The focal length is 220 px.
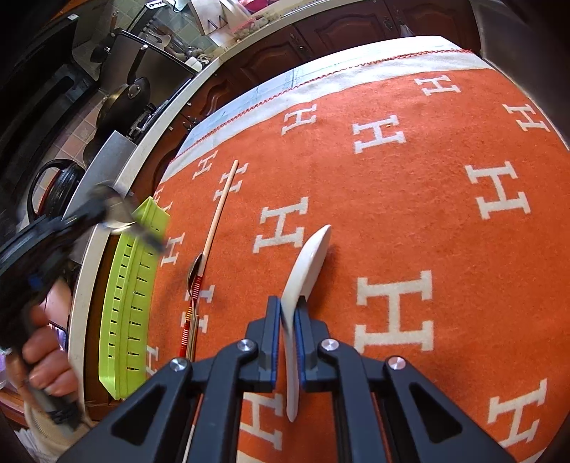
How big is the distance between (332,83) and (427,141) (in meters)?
0.181

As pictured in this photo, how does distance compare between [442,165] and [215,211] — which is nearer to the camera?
[442,165]

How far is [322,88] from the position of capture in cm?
24.0

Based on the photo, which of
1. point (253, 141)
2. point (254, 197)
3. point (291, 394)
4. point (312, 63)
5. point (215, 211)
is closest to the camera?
point (291, 394)

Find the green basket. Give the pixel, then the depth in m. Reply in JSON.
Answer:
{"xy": [131, 291], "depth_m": 0.228}

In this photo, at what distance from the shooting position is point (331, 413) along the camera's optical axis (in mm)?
98

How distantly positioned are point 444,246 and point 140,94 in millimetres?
906

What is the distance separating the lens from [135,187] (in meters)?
0.425

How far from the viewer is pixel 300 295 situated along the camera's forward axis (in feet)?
0.376

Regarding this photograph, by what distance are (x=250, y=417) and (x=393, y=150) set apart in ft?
0.757

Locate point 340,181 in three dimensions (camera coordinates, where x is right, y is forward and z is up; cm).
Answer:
(4.3, 16.3, 5.1)

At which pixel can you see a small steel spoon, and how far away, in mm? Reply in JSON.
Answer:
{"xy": [193, 277], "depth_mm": 202}

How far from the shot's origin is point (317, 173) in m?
0.179

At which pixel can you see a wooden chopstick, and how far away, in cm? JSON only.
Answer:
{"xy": [220, 207], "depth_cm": 23.3}

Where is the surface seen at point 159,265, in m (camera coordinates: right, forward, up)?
(-0.179, 0.272, -0.028)

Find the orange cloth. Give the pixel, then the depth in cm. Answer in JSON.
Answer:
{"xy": [410, 213], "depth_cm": 12.3}

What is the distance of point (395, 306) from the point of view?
0.108 meters

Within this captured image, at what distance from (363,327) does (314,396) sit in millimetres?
53

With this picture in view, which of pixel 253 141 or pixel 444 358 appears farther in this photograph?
pixel 253 141

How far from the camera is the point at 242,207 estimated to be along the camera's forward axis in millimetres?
215

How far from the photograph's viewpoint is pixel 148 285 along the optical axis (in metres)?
0.255

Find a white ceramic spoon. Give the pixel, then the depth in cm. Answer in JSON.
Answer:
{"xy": [306, 263], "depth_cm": 11.9}
